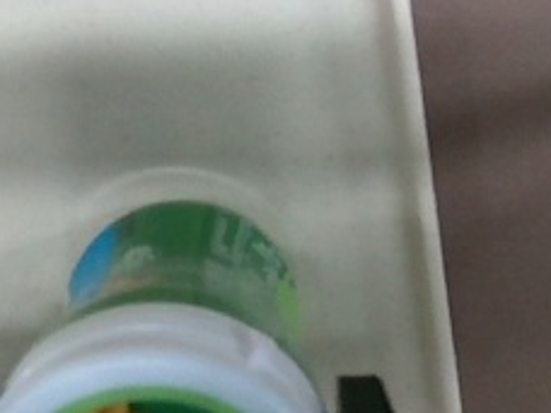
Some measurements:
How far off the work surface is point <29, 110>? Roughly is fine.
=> approx. 0 centimetres
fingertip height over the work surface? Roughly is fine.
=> approx. 6 centimetres
